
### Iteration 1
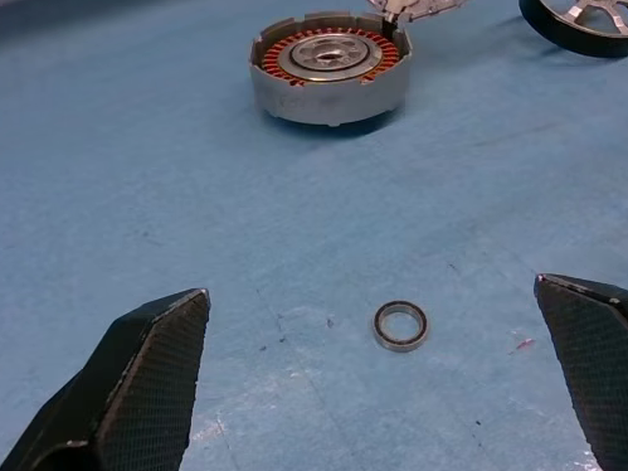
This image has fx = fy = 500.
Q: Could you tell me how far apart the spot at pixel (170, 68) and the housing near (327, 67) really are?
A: 11 cm
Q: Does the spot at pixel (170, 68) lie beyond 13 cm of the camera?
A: yes

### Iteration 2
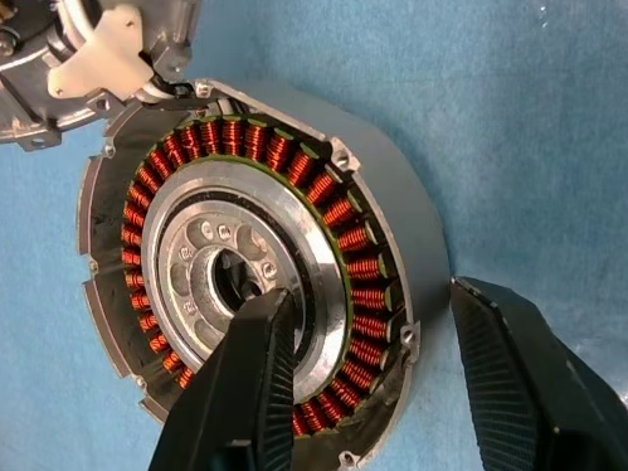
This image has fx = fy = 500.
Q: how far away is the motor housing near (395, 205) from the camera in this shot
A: 10 cm
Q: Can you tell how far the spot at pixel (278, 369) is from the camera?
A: 8 cm
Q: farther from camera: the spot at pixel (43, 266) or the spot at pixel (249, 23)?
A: the spot at pixel (43, 266)
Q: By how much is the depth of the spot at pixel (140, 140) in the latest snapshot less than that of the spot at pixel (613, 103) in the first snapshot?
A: 13 cm
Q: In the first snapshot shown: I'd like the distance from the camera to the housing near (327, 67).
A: 26 cm
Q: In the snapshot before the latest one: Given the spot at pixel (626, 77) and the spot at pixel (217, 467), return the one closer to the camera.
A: the spot at pixel (217, 467)
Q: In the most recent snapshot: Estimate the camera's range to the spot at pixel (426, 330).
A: 11 cm
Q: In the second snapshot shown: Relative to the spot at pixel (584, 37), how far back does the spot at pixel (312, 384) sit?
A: 3 cm
